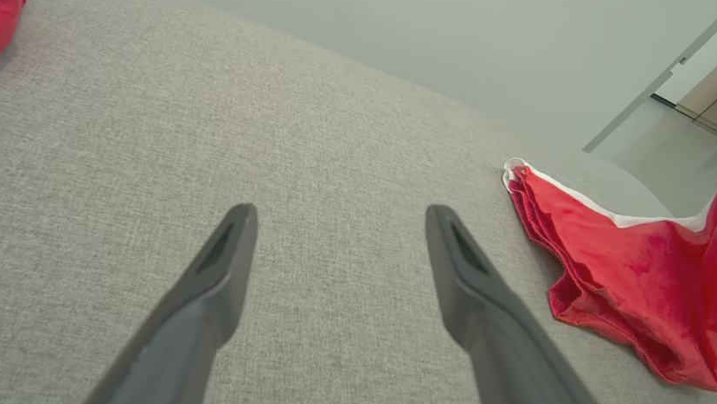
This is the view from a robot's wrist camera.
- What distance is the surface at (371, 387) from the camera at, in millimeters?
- Depth: 182mm.
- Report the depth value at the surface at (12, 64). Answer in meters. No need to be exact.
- It's about 0.19m away.
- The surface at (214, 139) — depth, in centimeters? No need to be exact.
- 22cm, roughly.
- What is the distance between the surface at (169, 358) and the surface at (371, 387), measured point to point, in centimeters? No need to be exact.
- approx 14cm
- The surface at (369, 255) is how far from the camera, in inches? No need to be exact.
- About 9in from the camera.
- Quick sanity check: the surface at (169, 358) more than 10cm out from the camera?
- No.
